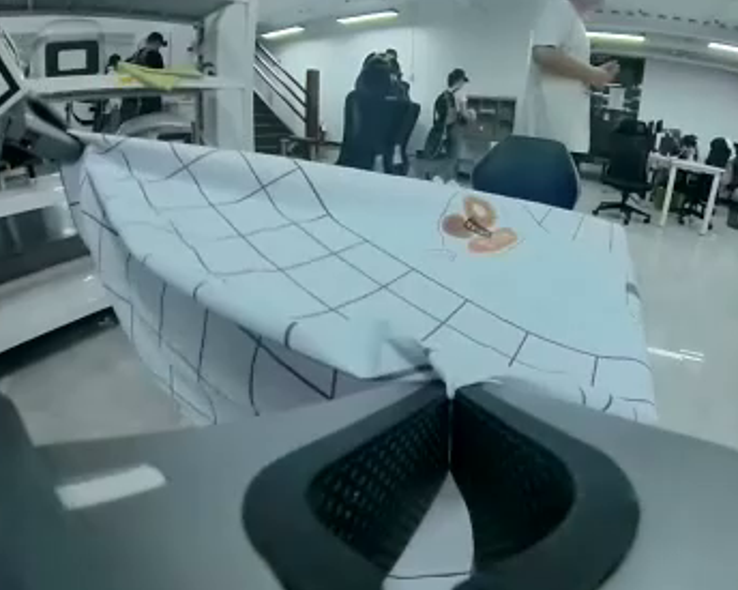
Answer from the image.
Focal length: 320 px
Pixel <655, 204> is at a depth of 298.0 centimetres.
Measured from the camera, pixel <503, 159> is 114.2 centimetres away.
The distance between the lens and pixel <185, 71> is 114.4 centimetres.
